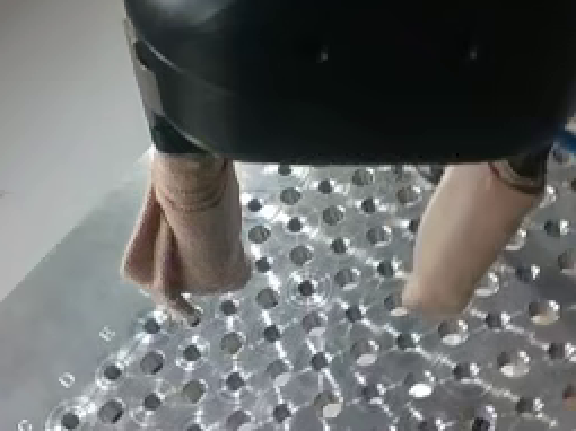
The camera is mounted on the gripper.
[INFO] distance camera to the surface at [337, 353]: 0.22 m
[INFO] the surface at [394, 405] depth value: 0.21 m
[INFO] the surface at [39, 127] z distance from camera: 1.40 m
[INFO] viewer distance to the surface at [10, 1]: 1.71 m
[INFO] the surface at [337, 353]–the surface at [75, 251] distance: 0.12 m
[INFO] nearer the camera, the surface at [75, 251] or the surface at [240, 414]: The surface at [240, 414]
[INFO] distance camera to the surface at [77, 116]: 1.40 m
